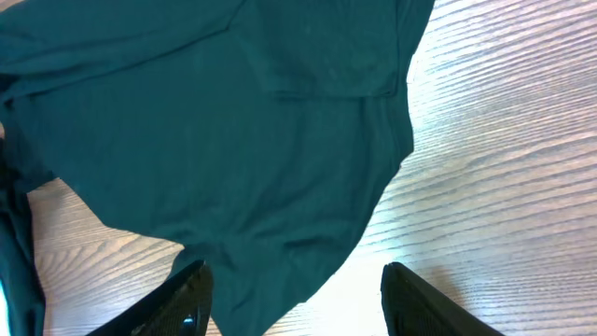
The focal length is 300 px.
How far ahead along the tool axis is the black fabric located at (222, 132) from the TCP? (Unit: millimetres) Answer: 265 mm
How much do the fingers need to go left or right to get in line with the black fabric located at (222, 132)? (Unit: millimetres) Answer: 87 mm to the left
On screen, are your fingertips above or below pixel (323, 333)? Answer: above
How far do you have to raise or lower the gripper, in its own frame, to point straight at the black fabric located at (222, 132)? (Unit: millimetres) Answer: 38 mm down
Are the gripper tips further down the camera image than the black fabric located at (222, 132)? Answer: yes
